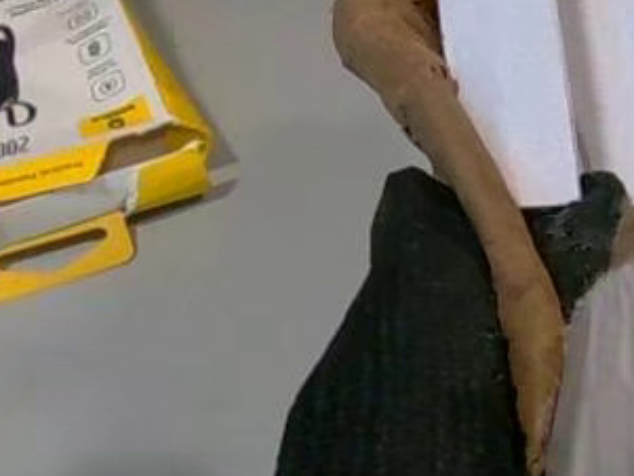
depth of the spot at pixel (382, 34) 11.6 cm
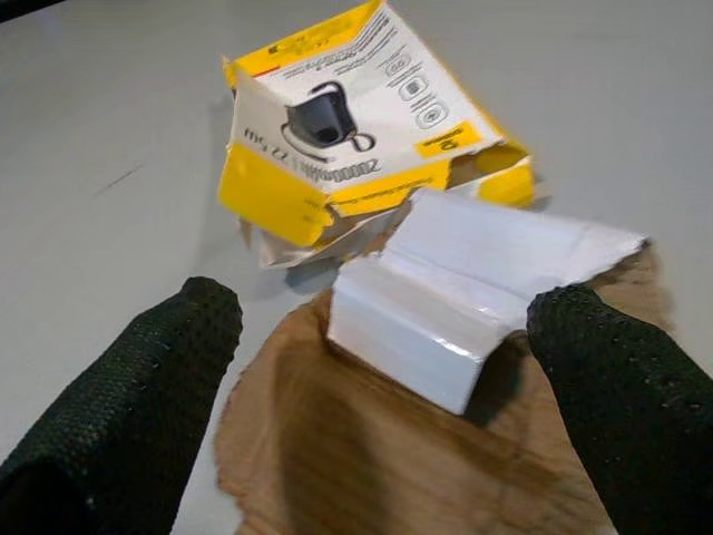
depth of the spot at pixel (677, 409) 6.0 cm
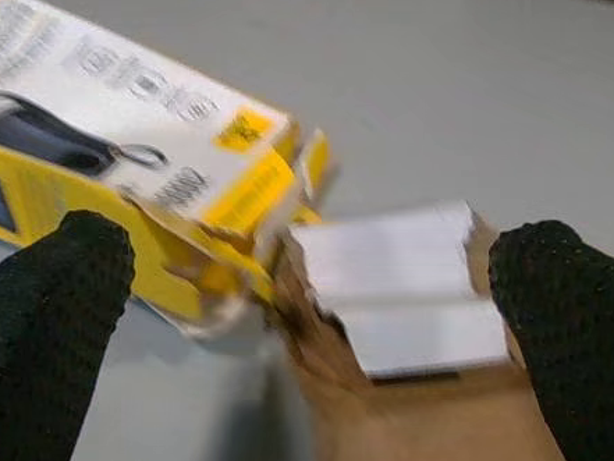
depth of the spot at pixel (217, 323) 15.4 cm
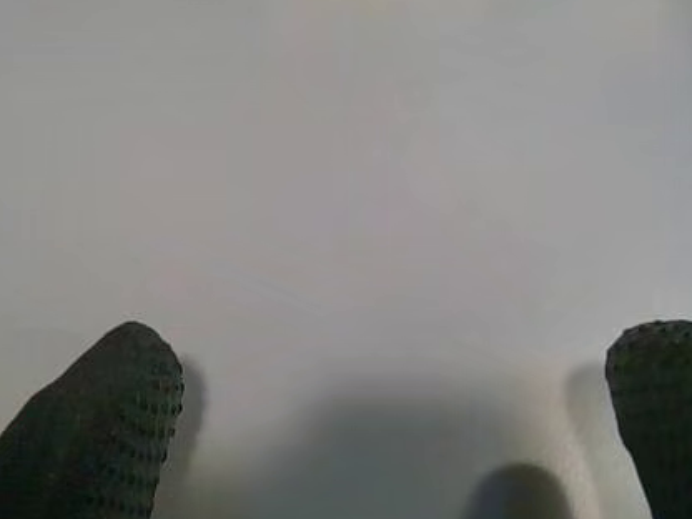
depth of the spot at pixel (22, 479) 6.1 cm
